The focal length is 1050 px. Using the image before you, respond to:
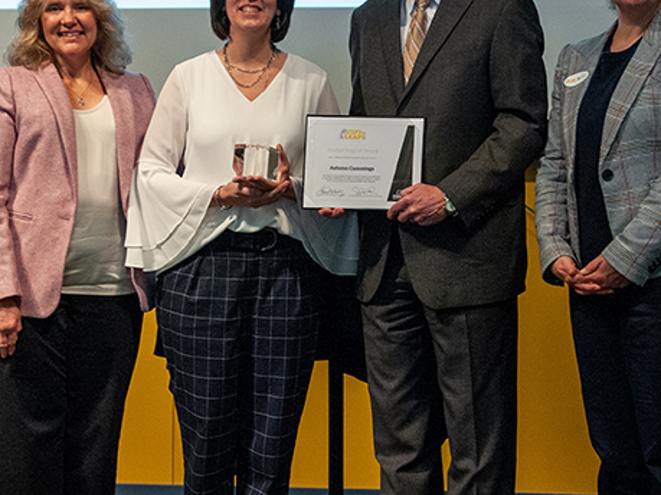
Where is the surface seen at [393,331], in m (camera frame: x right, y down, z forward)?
(0.14, 0.18, 2.32)

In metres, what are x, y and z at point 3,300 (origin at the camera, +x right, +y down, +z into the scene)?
(-0.72, 0.11, 2.35)

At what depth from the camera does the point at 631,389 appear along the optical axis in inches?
85.5

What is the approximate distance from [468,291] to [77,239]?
908 mm

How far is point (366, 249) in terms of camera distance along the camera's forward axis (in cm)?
236

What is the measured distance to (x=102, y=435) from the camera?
2496 mm

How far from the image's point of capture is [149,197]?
2.37 metres

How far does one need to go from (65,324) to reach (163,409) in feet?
3.43

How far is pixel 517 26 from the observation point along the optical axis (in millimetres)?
2238

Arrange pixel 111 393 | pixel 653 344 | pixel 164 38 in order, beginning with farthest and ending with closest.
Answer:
pixel 164 38, pixel 111 393, pixel 653 344

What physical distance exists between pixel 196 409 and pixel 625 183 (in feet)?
3.48

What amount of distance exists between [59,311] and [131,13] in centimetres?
117

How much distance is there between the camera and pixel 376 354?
2.36m

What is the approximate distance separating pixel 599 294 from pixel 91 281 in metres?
1.15

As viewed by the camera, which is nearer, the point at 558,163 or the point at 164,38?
the point at 558,163

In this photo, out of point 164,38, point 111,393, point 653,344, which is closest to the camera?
point 653,344

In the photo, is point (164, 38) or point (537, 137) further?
point (164, 38)

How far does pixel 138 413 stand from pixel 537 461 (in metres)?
1.27

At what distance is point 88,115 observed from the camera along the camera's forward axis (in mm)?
2471

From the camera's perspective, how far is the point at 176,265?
2.39m

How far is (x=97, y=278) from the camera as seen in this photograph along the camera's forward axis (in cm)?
247

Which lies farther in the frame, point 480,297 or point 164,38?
point 164,38

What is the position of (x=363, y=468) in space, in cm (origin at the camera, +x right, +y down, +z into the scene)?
(11, 69, 335)
